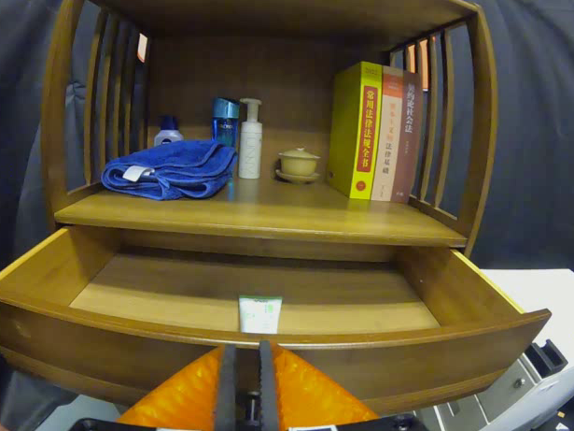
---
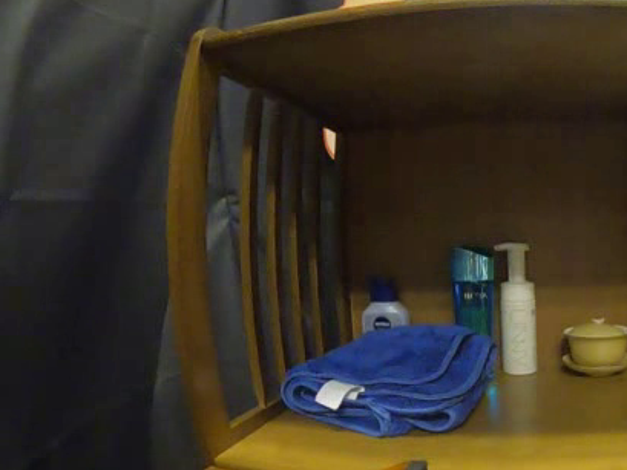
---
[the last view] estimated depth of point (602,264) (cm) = 57.0
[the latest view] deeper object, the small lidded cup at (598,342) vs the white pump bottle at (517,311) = white pump bottle
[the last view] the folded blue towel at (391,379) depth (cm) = 44.1
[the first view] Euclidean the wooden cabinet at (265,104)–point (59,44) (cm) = 44.8
